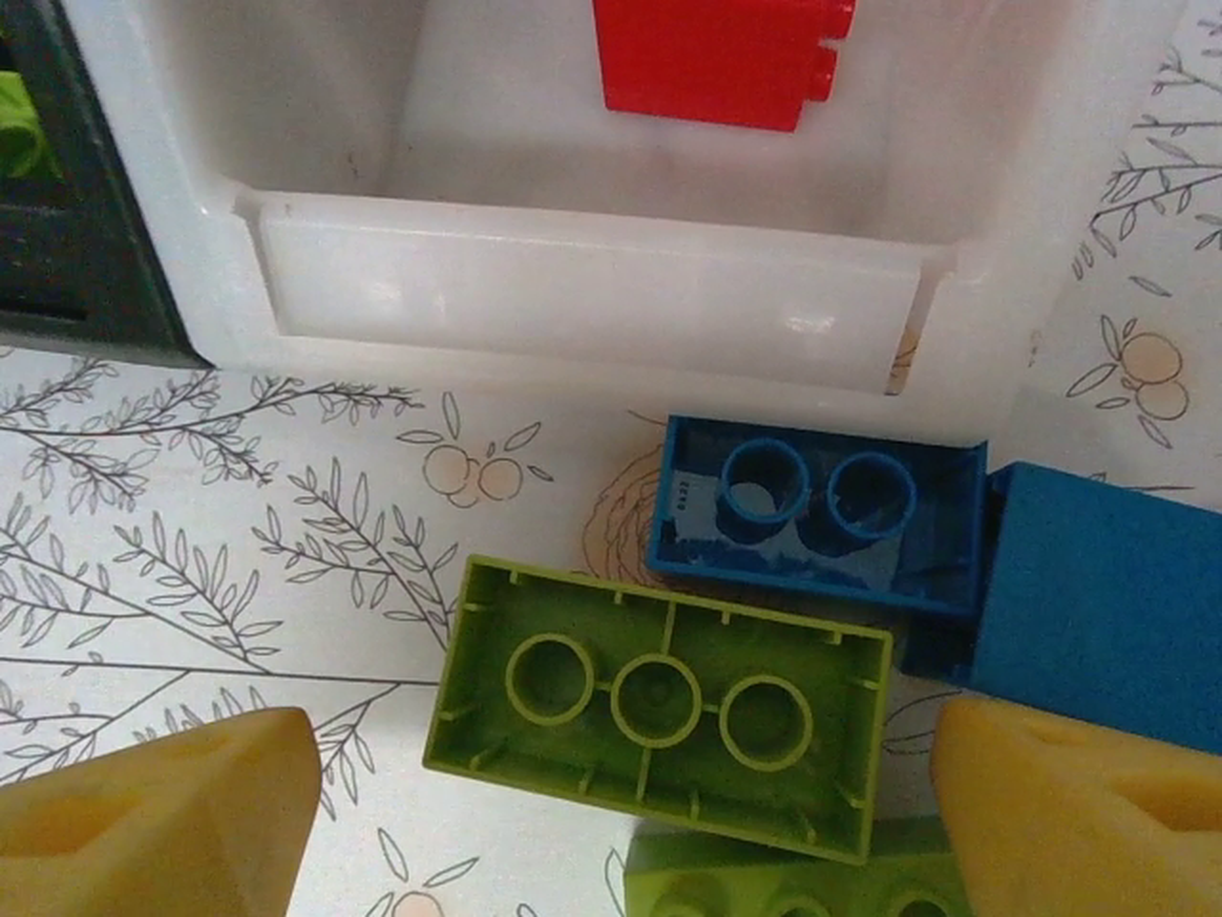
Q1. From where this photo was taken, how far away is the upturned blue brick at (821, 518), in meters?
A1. approximately 0.111 meters

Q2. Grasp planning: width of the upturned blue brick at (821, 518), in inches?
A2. approximately 1.0 inches

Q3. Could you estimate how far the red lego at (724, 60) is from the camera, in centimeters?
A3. approximately 12.9 centimeters

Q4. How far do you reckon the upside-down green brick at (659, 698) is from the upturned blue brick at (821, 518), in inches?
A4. approximately 1.4 inches

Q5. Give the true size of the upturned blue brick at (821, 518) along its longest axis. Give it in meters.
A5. approximately 0.047 meters

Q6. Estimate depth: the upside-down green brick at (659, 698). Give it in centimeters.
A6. approximately 11.1 centimeters

